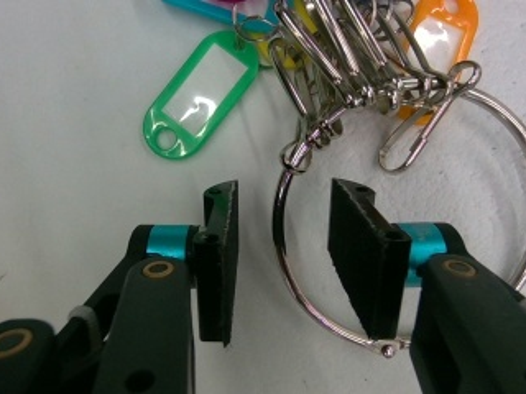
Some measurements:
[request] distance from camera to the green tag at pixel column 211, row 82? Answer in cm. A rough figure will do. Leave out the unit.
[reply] 12
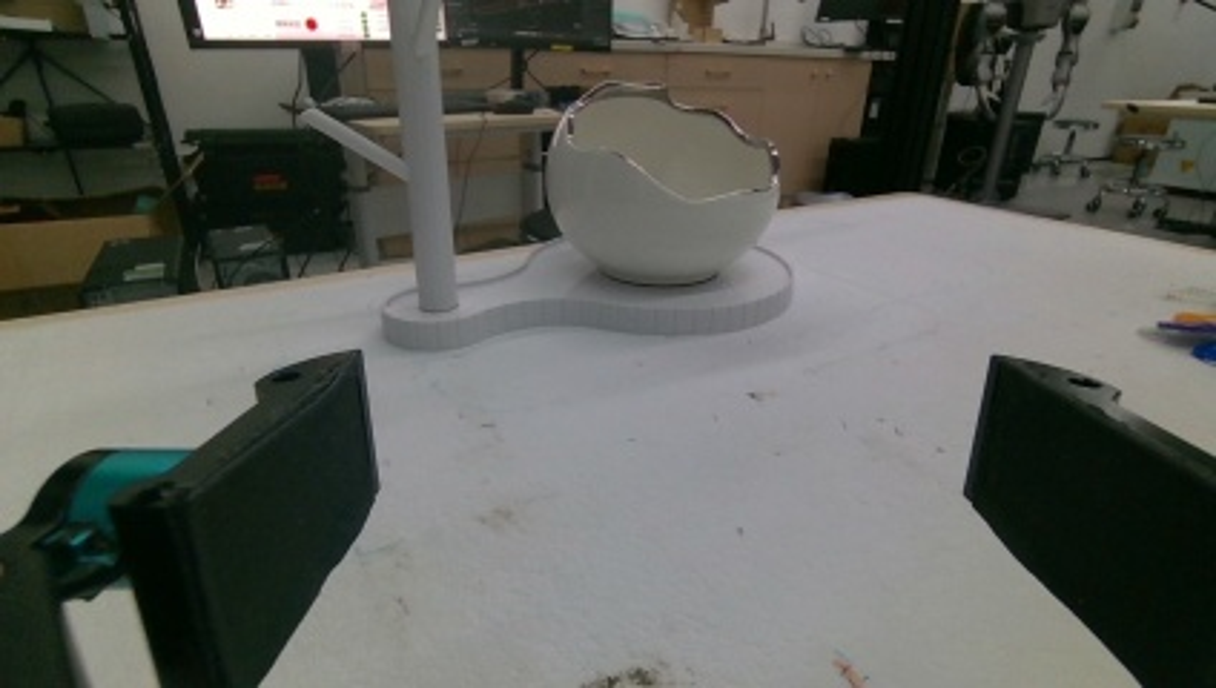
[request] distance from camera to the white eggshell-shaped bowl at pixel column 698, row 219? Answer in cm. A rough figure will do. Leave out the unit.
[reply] 32
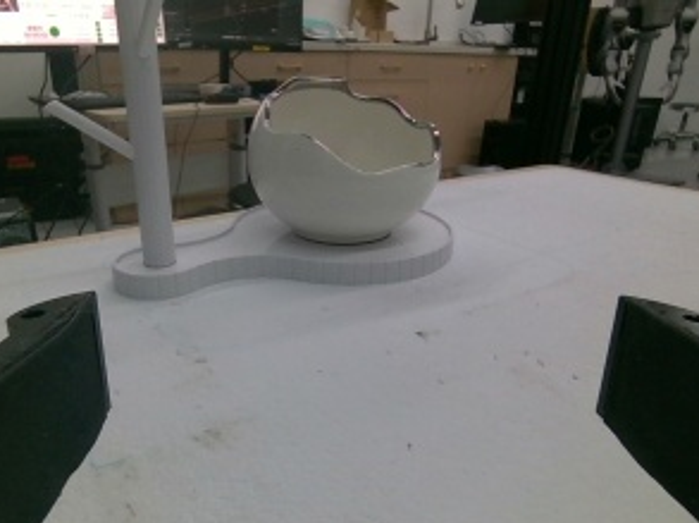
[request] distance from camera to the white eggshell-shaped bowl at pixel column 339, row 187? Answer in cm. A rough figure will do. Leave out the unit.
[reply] 32
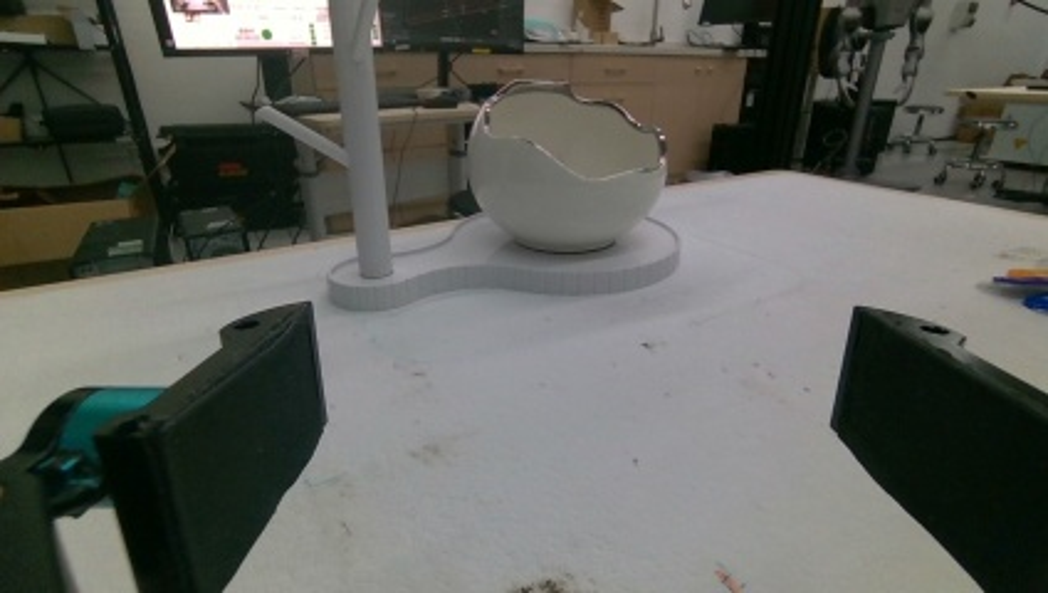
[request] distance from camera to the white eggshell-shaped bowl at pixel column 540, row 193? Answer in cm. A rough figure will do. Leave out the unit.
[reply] 32
